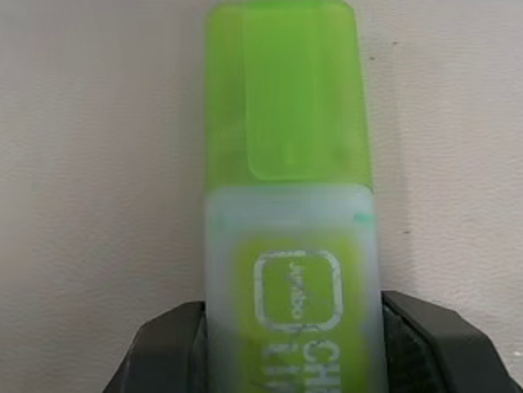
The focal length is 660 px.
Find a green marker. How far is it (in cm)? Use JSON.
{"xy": [292, 346], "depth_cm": 8.3}
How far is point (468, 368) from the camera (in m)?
0.069
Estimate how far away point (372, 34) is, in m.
0.116
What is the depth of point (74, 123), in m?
0.112
